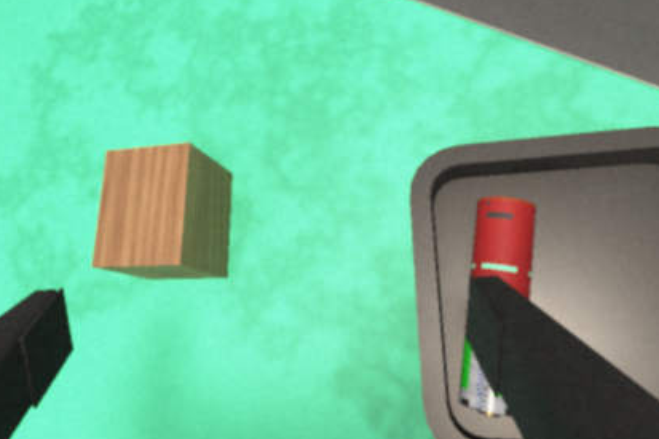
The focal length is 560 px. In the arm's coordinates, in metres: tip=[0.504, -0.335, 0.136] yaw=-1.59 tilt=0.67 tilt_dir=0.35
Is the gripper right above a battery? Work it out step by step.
Battery: at (503, 259)
Spot straight below the gripper: (342, 326)
Gap right in the image ≈ 0.057 m
Gap up in the image ≈ 0.017 m
Image right, in the arm's axes = (cos(yaw), sin(yaw)) = (cos(-1.59), sin(-1.59)) = (-0.019, -1.000)
Image up, in the arm's axes = (-sin(yaw), cos(yaw)) = (1.000, -0.019)
Move = gap right · image right + gap up · image up = 0.057 · (-0.019, -1.000) + 0.017 · (1.000, -0.019) = (0.016, -0.057) m
Goal = tip + move = (0.504, -0.335) + (0.016, -0.057) = (0.520, -0.392) m
Distance to move = √(0.016² + (-0.057)²) = 0.059 m
Lined up (within 0.02 m)? 0.059 ≥ 0.02, so no
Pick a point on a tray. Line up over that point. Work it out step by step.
Tray: at (592, 270)
Spot straight below the gripper: (342, 326)
Gap right in the image ≈ 0.084 m
Gap up in the image ≈ 0.015 m
Image right, in the arm's axes = (cos(yaw), sin(yaw)) = (cos(-1.59), sin(-1.59)) = (-0.019, -1.000)
Image up, in the arm's axes = (-sin(yaw), cos(yaw)) = (1.000, -0.019)
Move = gap right · image right + gap up · image up = 0.084 · (-0.019, -1.000) + 0.015 · (1.000, -0.019) = (0.013, -0.084) m
Goal = tip + move = (0.504, -0.335) + (0.013, -0.084) = (0.517, -0.419) m
Distance to move = √(0.013² + (-0.084)²) = 0.085 m
Already lined up (within 0.02 m)? 0.085 ≥ 0.02, so no
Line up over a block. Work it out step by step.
Block: at (163, 214)
Spot straight below the gripper: (342, 326)
Gap right in the image ≈ -0.053 m
Gap up in the image ≈ 0.038 m
Image right, in the arm's axes = (cos(yaw), sin(yaw)) = (cos(-1.59), sin(-1.59)) = (-0.019, -1.000)
Image up, in the arm's axes = (-sin(yaw), cos(yaw)) = (1.000, -0.019)
Move = gap right · image right + gap up · image up = -0.053 · (-0.019, -1.000) + 0.038 · (1.000, -0.019) = (0.039, 0.052) m
Goal = tip + move = (0.504, -0.335) + (0.039, 0.052) = (0.543, -0.283) m
Distance to move = √(0.039² + 0.052²) = 0.065 m
Already lined up (within 0.02 m)? 0.065 ≥ 0.02, so no
